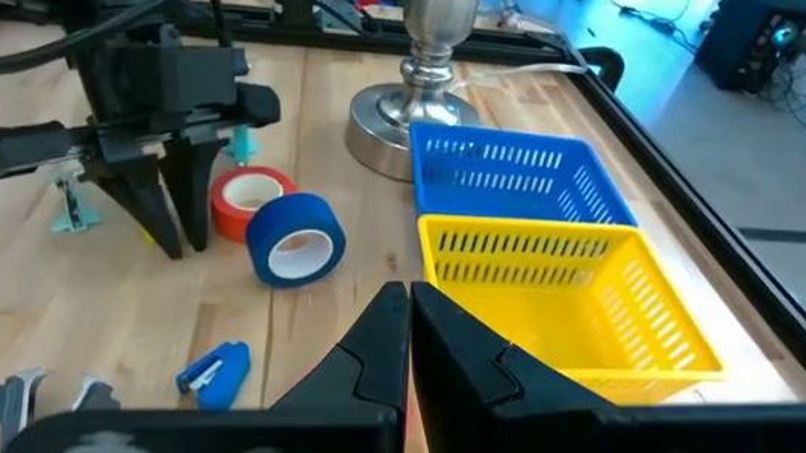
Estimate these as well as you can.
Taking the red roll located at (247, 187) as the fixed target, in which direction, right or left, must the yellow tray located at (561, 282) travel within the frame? Left
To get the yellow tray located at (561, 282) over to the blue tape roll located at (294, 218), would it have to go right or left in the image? Left
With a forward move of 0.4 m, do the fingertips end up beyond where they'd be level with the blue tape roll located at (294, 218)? Yes
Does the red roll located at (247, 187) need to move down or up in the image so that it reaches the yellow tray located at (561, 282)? Down
